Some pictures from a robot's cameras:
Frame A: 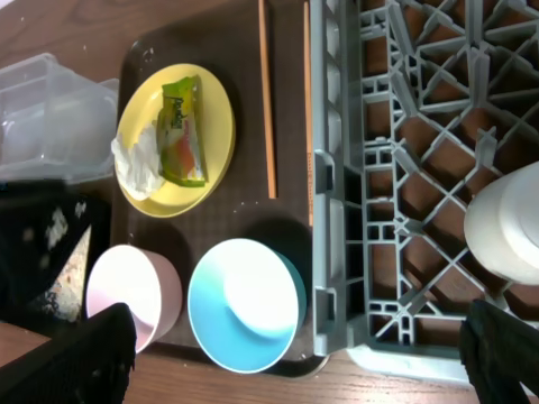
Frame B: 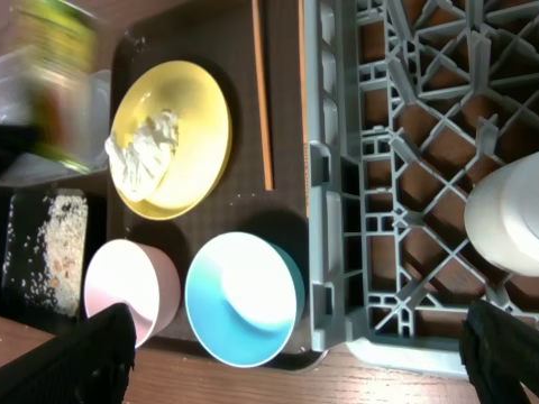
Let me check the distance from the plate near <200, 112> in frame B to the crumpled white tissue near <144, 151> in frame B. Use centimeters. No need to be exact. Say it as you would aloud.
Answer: Eight centimetres.
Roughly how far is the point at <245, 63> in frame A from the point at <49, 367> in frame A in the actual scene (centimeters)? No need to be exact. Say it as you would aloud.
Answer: Thirty-nine centimetres.
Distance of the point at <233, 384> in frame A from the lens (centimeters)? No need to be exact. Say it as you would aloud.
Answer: Thirty-eight centimetres.
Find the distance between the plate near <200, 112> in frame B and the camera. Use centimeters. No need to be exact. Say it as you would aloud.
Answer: Forty-two centimetres.
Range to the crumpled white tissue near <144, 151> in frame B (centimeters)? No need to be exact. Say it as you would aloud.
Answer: Forty-three centimetres.
